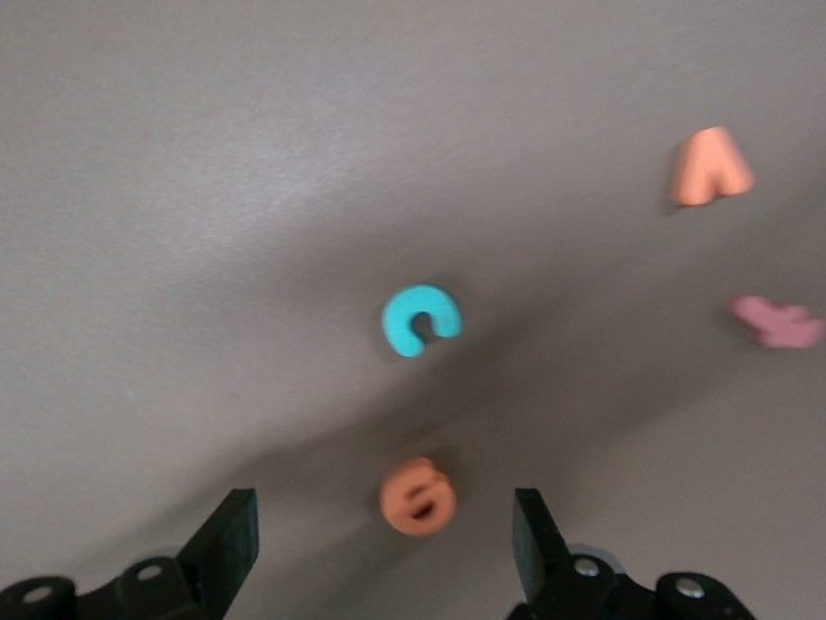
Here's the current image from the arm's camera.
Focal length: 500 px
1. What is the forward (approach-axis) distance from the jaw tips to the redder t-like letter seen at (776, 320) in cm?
2.2
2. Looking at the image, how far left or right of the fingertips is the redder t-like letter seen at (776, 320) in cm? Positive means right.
14.1
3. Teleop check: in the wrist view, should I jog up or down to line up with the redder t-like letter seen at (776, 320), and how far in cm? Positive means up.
5.9
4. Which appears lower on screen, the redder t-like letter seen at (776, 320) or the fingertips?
the fingertips
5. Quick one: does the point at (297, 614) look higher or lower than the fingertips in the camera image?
lower
